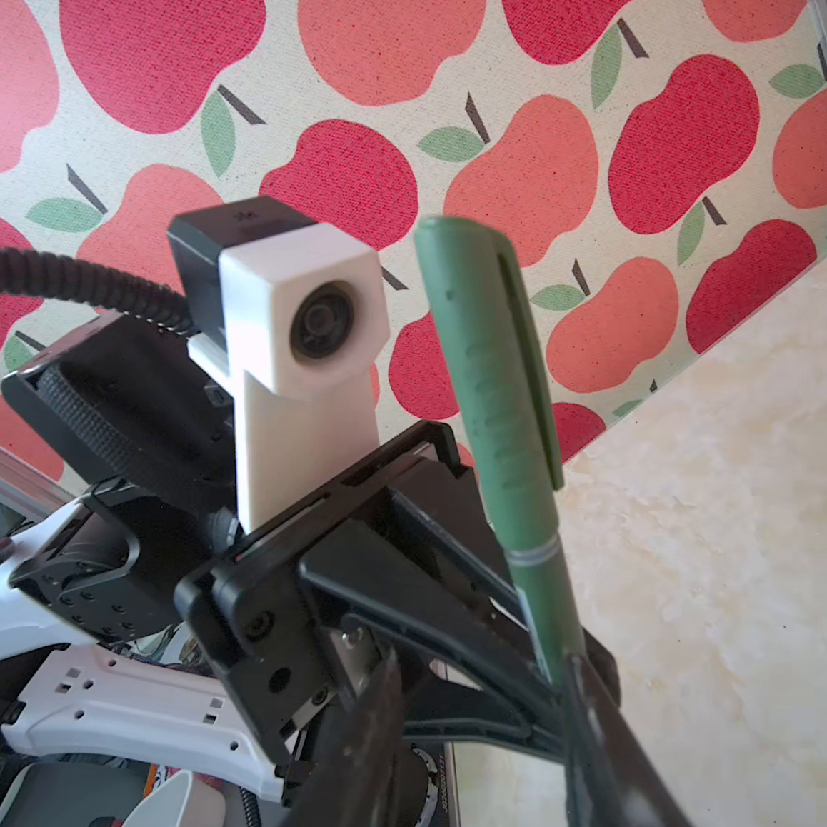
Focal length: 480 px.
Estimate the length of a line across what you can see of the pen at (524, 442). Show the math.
Real size ~ 1.5 cm
Endpoints: (474, 456), (556, 434)
Apparent size = sqrt((556 - 474)**2 + (456 - 434)**2) = 85 px
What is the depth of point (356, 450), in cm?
16.6
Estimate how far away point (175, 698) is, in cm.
36.1
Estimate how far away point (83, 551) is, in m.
0.210
